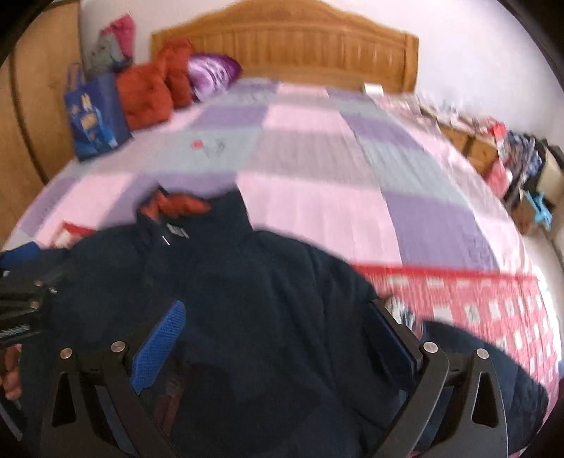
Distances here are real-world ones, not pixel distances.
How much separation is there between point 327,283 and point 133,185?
51.7 centimetres

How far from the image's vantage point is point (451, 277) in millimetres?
286

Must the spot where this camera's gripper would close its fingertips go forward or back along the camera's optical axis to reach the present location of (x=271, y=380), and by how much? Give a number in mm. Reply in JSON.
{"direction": "forward", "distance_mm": 47}

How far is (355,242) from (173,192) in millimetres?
344

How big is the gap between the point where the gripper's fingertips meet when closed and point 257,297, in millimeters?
119

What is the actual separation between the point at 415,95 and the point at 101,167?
1.924 metres

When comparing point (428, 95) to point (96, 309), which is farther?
point (428, 95)

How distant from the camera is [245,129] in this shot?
0.660m

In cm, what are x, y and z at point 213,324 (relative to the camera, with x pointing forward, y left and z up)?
(22.0, 7.0, -9.6)

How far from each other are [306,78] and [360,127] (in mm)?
867

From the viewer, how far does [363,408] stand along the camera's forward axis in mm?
141

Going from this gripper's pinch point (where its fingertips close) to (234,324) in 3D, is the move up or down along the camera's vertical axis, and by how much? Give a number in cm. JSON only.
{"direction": "down", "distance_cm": 5.8}

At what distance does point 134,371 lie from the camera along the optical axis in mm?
54

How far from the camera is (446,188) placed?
47.7cm

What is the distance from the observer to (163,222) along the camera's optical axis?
333 mm

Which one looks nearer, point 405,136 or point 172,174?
point 172,174

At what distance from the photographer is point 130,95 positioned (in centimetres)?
69.7

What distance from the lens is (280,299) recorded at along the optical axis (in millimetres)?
240

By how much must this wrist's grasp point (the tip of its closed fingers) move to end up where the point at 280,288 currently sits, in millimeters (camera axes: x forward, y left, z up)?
(121, -3, -23)

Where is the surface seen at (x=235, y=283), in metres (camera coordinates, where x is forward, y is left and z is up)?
(0.254, 0.049, -0.055)

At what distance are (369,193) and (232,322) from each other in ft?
1.226

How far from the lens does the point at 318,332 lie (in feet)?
0.702

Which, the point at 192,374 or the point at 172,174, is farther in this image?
the point at 172,174

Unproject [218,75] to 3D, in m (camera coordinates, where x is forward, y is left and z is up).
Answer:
(0.948, 0.330, 0.922)

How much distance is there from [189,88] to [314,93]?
698mm

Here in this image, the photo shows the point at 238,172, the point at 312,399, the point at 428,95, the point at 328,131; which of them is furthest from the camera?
the point at 428,95

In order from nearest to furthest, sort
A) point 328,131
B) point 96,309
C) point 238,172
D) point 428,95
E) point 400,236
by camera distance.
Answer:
1. point 96,309
2. point 400,236
3. point 238,172
4. point 328,131
5. point 428,95
